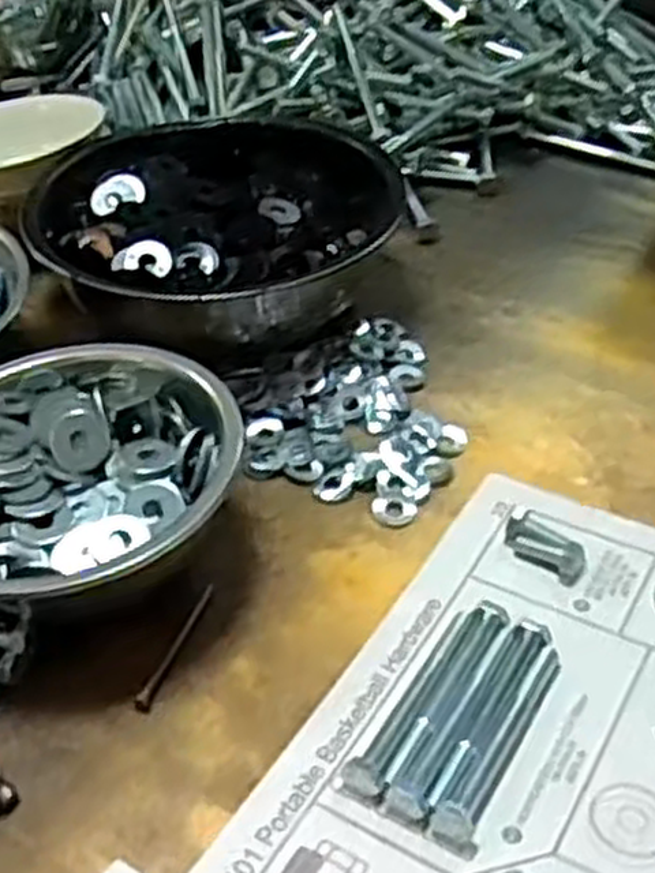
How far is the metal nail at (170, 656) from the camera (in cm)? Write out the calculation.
Opposite edges: (209, 584), (137, 711)
Real span ≈ 6.9 cm
Apparent span = √((209 − 137)² + (711 − 584)²) = 146 px
Focal length ≈ 1050 px
Distance from the camera = focal length × real span / apparent span = 1050 × 6.9 / 146 = 49.6 cm
